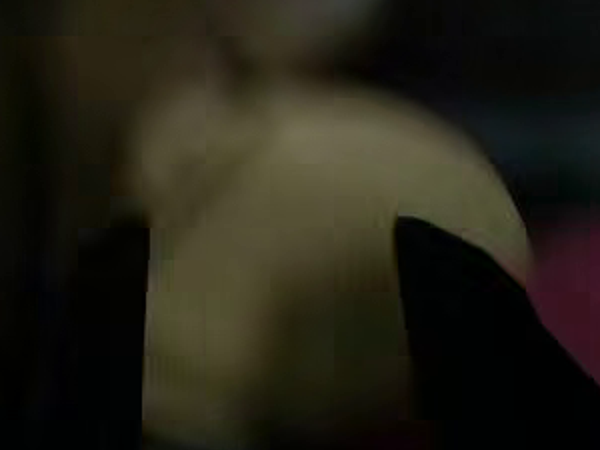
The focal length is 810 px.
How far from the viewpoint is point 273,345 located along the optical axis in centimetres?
29.0

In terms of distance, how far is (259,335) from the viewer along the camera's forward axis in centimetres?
29.2

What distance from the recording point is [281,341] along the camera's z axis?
11.48 inches

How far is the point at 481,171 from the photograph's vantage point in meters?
0.376
